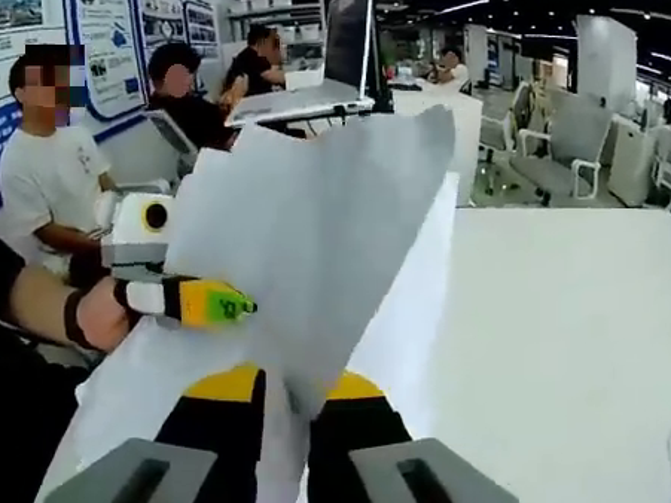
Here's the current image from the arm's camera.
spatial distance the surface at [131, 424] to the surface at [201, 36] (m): 3.94
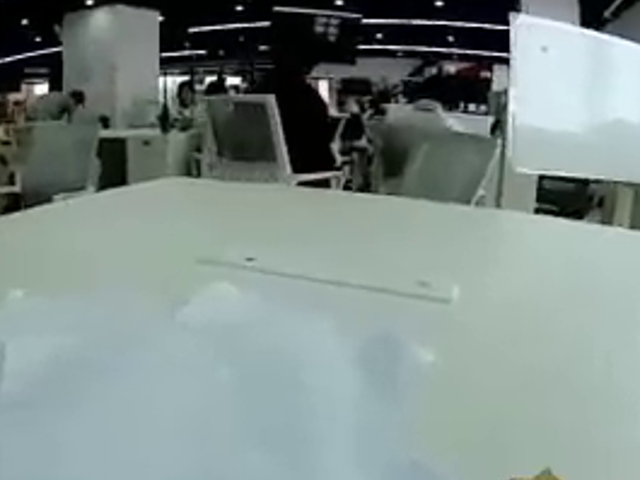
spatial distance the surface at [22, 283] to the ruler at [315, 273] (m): 0.32
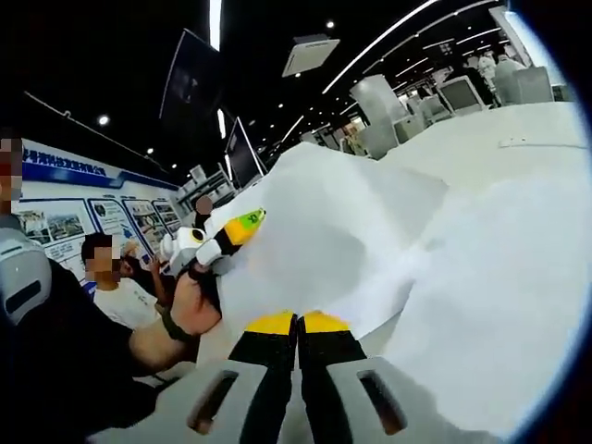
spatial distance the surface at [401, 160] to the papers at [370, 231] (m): 0.42
